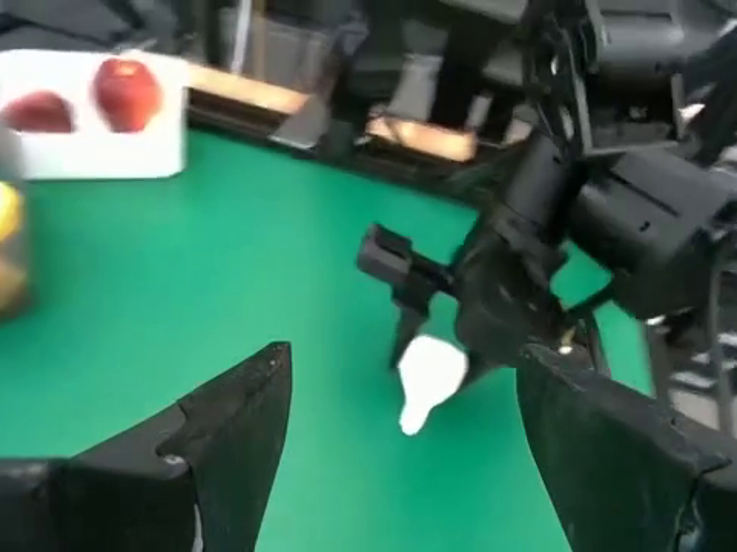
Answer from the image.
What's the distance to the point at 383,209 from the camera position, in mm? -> It's roughly 587 millimetres from the lens.
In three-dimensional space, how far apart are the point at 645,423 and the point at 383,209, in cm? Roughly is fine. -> About 53 centimetres.
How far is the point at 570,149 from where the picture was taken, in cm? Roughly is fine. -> Maybe 27 centimetres.
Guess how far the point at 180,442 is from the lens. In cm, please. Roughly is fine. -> I'd say 6 centimetres.
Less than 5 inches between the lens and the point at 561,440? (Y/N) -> Y
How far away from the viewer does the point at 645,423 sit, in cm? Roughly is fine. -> The camera is 7 centimetres from the point at 645,423.
